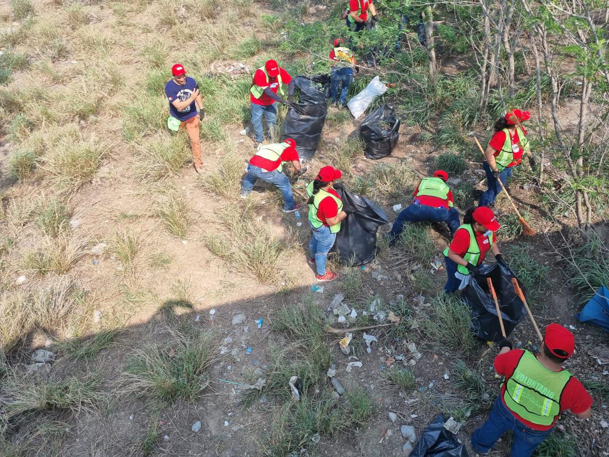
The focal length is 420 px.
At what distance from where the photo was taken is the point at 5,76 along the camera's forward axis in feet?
24.4

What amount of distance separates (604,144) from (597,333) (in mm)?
2097

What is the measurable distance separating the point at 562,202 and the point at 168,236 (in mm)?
4391

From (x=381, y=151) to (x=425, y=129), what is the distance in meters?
0.95

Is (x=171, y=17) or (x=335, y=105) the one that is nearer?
(x=335, y=105)

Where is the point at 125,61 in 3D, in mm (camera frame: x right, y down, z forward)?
(-3337, -3109, 7910)

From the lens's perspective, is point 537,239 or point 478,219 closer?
point 478,219

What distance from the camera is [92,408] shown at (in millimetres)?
3448

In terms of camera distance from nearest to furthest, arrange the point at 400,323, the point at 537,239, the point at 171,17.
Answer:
the point at 400,323, the point at 537,239, the point at 171,17

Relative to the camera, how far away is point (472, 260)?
3.45 meters

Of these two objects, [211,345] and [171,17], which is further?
[171,17]

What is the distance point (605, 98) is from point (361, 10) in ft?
15.4

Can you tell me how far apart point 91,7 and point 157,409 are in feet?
31.0

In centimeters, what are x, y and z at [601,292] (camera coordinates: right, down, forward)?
(259, 56, 359)

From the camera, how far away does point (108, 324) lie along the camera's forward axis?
397 cm

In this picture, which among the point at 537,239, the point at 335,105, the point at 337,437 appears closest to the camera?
the point at 337,437

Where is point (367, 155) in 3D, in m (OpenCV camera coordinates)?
(0.87, -1.00, 5.76)

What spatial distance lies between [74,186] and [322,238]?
3.53m

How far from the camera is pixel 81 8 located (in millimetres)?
9111

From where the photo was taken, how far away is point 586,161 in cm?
472

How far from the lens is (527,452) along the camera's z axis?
8.81 feet

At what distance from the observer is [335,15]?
8433 mm

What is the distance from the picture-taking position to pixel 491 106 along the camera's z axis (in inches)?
231
